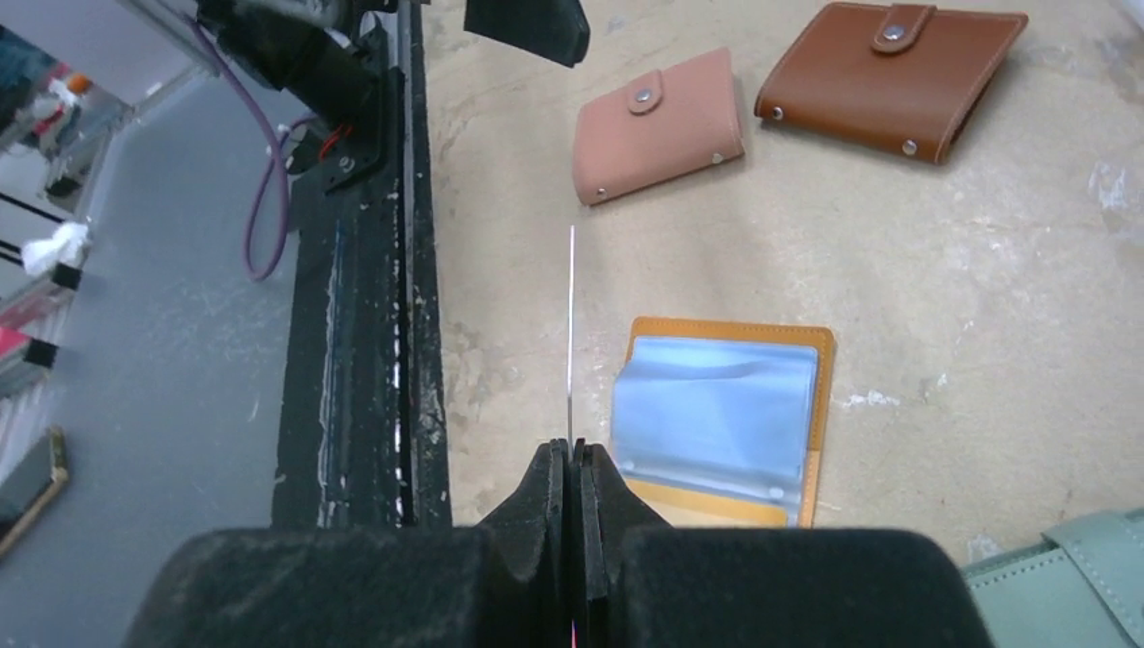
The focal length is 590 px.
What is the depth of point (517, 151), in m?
0.44
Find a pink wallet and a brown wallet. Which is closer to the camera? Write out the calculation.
Pink wallet: pixel (657, 128), depth ≈ 35.1 cm
Brown wallet: pixel (880, 80), depth ≈ 29.7 cm
Depths: 29.7 < 35.1
Answer: brown wallet
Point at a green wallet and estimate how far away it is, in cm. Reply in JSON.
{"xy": [1058, 590], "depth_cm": 18.5}
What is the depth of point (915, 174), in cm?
29.0
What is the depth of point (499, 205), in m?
0.43
